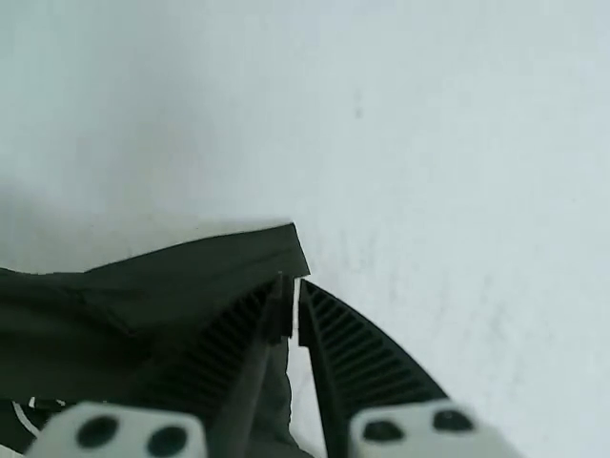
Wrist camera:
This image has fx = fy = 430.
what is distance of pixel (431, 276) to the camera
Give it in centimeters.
approximately 25.5 cm
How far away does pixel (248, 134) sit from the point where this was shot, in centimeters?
approximately 26.9 cm
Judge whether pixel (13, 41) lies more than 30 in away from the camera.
no
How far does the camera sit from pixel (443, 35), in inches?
approximately 10.5 in
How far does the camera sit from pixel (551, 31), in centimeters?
approximately 26.3 cm
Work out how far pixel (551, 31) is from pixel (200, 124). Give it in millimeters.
approximately 224 mm
